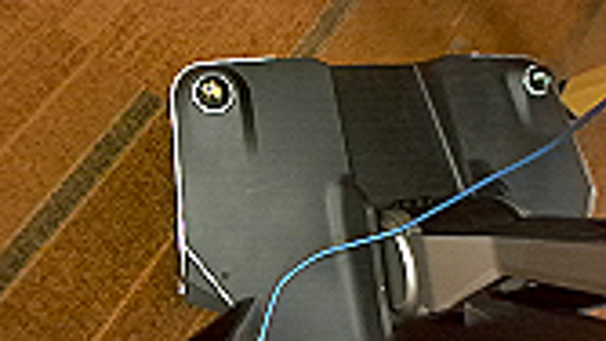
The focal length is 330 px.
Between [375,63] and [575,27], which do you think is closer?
[375,63]

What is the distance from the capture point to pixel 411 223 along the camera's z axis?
0.36 meters

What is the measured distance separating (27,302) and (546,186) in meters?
0.94

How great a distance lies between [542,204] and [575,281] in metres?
0.36

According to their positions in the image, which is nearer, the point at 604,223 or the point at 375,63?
the point at 604,223

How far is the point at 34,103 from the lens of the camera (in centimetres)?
65.3

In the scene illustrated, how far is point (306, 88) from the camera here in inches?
18.52

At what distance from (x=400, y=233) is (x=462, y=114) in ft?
0.91

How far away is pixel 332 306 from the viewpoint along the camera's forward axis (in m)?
0.39

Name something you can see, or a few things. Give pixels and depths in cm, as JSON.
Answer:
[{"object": "brown wooden plank floor", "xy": [81, 183], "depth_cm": 65.0}]

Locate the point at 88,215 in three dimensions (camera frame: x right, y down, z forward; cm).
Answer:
(-41.8, 8.9, 64.5)

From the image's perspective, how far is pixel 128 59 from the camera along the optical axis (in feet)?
2.31

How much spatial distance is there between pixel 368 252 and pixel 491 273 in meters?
0.14

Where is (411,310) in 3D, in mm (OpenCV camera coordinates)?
(114, 146, 344)

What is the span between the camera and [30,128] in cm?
64.5

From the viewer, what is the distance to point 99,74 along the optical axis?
68.7 cm

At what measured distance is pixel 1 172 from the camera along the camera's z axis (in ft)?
2.04

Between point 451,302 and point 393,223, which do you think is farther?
point 393,223
